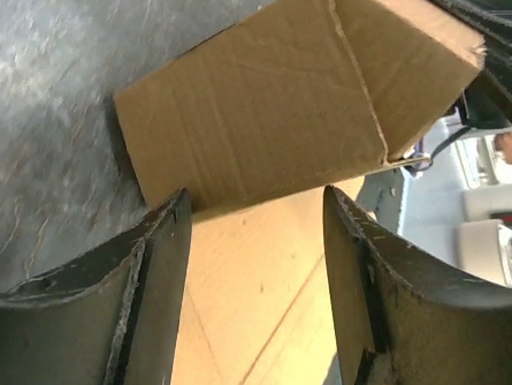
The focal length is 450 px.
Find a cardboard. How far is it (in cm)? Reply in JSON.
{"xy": [315, 91], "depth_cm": 12.7}
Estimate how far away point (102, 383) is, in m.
0.066
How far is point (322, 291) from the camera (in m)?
0.291
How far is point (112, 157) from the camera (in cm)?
16.9
